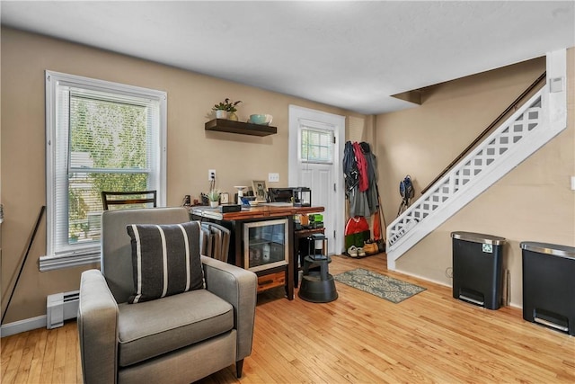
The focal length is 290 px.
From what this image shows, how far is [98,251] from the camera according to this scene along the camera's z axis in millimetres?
2629

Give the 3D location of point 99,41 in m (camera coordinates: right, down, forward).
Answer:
(-1.60, -1.27, 2.48)

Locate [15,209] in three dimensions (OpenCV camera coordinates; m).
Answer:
(-2.14, 0.14, 2.30)

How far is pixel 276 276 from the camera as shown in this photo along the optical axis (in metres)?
2.90

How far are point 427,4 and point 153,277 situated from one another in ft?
8.25

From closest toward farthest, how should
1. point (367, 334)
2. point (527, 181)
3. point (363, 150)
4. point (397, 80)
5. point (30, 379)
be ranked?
1. point (30, 379)
2. point (367, 334)
3. point (527, 181)
4. point (397, 80)
5. point (363, 150)

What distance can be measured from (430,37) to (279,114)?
1.99 meters

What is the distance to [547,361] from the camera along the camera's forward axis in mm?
1955

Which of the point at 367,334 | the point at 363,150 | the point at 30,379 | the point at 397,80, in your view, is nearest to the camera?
the point at 30,379

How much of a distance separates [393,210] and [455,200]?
1.66 m

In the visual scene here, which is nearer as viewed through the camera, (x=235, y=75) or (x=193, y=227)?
(x=193, y=227)

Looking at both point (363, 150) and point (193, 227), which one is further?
point (363, 150)

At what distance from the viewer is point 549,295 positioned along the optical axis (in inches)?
95.3

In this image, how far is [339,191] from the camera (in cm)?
472

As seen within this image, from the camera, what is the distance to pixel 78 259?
100 inches

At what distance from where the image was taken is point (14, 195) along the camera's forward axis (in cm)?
229

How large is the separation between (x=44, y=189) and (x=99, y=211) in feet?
1.44

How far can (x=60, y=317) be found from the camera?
2.39m

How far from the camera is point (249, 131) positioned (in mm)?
3396

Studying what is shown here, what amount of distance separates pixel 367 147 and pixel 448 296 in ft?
8.56

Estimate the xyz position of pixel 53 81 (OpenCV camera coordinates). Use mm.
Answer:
(-1931, -912, 2410)

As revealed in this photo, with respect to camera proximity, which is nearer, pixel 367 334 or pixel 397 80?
pixel 367 334

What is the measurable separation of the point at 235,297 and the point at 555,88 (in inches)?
130
